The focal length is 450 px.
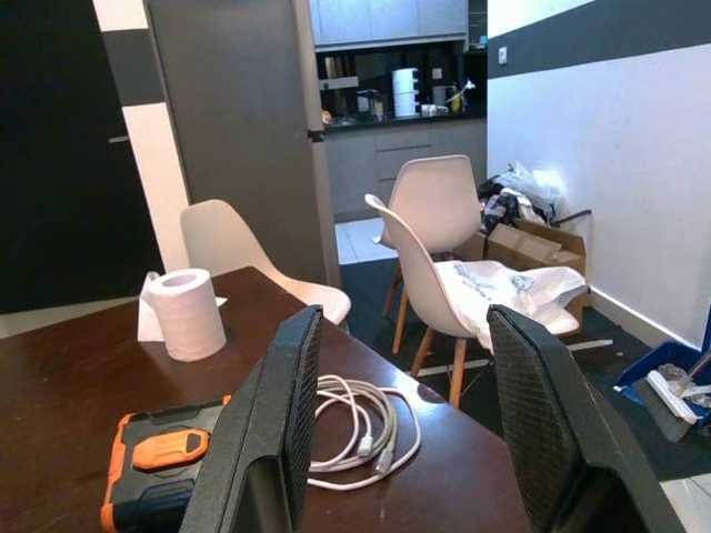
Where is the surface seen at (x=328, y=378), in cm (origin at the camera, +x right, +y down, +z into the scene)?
(-2.8, 13.1, 49.5)

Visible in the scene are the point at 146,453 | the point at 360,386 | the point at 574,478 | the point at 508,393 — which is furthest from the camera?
the point at 360,386

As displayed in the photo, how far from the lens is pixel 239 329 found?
65.9cm

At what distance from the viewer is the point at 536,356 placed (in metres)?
0.083

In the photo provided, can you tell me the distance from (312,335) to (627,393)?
1.502 m

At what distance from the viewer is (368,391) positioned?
467 mm

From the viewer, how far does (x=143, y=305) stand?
2.168 ft

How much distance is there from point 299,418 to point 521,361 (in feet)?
0.144

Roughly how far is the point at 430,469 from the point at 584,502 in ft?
1.065

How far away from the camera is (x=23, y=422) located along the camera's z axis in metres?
0.504

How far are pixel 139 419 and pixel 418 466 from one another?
0.228 m

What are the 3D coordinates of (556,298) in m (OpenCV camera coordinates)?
(0.503, 0.099, 1.124)

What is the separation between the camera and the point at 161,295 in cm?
55.3

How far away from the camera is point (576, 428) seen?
0.069 meters

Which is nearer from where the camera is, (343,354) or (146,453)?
(146,453)

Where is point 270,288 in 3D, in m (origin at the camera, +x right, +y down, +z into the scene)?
(-0.148, 0.053, 0.809)

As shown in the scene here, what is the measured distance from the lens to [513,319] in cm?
9.9

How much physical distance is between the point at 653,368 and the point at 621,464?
5.206 ft

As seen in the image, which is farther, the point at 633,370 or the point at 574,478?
the point at 633,370

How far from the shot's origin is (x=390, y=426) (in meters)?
0.407

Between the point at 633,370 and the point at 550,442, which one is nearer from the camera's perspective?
the point at 550,442

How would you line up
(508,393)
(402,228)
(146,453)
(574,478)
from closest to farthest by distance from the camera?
(574,478)
(508,393)
(146,453)
(402,228)

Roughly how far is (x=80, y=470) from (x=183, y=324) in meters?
0.193
